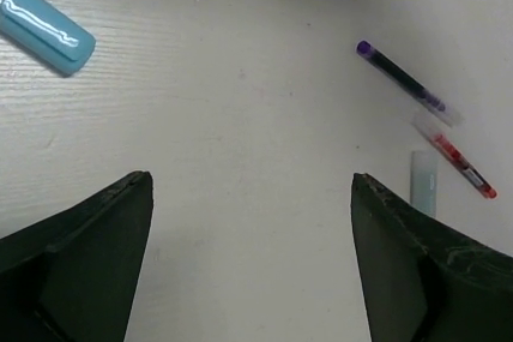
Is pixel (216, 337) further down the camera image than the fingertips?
yes
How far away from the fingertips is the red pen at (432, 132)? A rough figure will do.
approximately 31 cm
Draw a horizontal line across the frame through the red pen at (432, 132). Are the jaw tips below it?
yes
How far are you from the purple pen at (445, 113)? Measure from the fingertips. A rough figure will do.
approximately 33 cm
